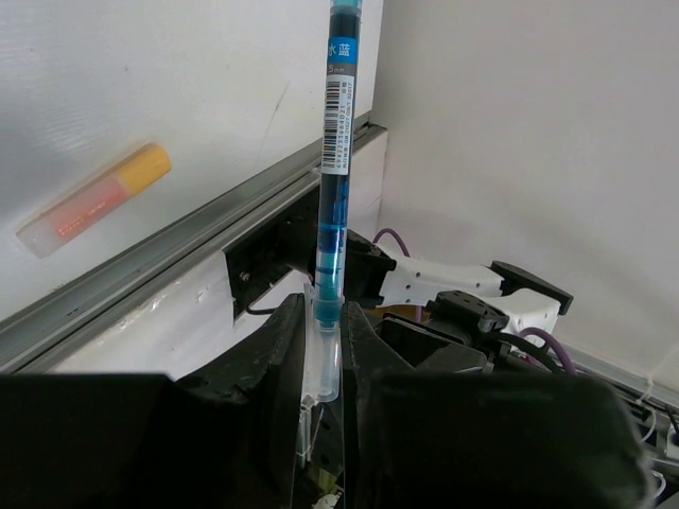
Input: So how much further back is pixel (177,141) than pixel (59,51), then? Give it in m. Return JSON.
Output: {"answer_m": 0.102}
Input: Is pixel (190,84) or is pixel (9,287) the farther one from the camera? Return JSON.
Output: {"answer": "pixel (190,84)"}
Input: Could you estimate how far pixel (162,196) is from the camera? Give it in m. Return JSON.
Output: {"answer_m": 0.363}
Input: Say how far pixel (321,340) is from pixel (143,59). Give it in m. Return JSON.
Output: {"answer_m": 0.269}
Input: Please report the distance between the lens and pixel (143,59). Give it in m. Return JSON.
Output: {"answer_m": 0.300}
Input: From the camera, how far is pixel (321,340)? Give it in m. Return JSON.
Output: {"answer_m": 0.145}
